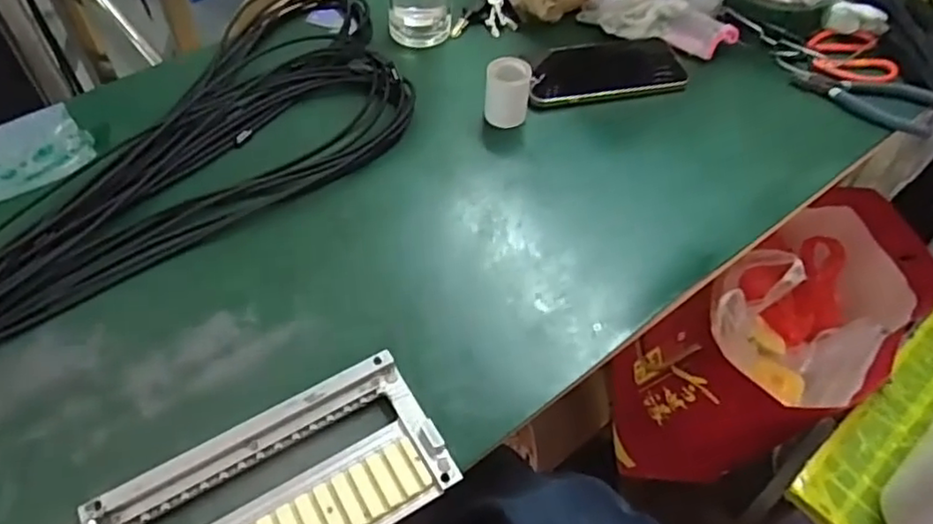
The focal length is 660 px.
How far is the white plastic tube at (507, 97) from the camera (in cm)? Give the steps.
Edges: (510, 56), (505, 129)
Actual size ≈ 6.7 cm
Size in pixels = √((510 - 505)² + (129 - 56)²) = 73 px
Distance from the camera = focal length × actual size / size in pixels = 660 × 6.7 / 73 = 60.6 cm
